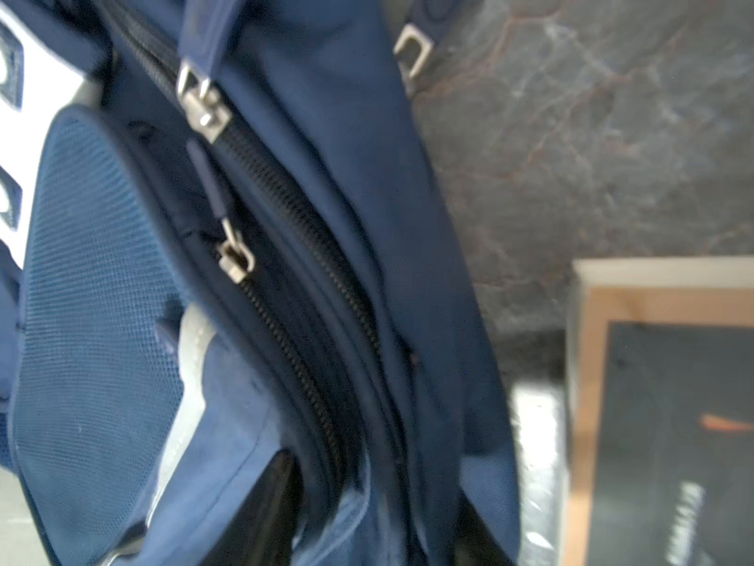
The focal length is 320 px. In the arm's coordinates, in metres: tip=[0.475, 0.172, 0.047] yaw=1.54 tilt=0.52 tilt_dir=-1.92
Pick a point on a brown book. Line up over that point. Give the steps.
Brown book: at (698, 338)
Spot straight below the gripper: (355, 463)
Error right in the image ≈ 0.069 m
Error up in the image ≈ 0.048 m
Image right, in the arm's axes = (cos(yaw), sin(yaw)) = (cos(1.54), sin(1.54)) = (0.031, 1.000)
Image up, in the arm's axes = (-sin(yaw), cos(yaw)) = (-1.000, 0.031)
Move = error right × image right + error up × image up = 0.069 × (0.031, 1.000) + 0.048 × (-1.000, 0.031) = (-0.046, 0.070) m
New position = tip + move = (0.475, 0.172) + (-0.046, 0.070) = (0.429, 0.242) m
Length of the move = √((-0.046)² + 0.070²) = 0.084 m
Lined up to begin with (within 0.02 m)? 0.084 ≥ 0.02, so no
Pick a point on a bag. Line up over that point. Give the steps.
Bag: at (249, 317)
Spot straight below the gripper: (355, 463)
Error right in the image ≈ -0.031 m
Error up in the image ≈ 0.040 m
Image right, in the arm's axes = (cos(yaw), sin(yaw)) = (cos(1.54), sin(1.54)) = (0.031, 1.000)
Image up, in the arm's axes = (-sin(yaw), cos(yaw)) = (-1.000, 0.031)
Move = error right × image right + error up × image up = -0.031 × (0.031, 1.000) + 0.040 × (-1.000, 0.031) = (-0.041, -0.030) m
New position = tip + move = (0.475, 0.172) + (-0.041, -0.030) = (0.434, 0.142) m
Length of the move = √((-0.041)² + (-0.030)²) = 0.051 m
Lined up to begin with (within 0.02 m)? 0.051 ≥ 0.02, so no
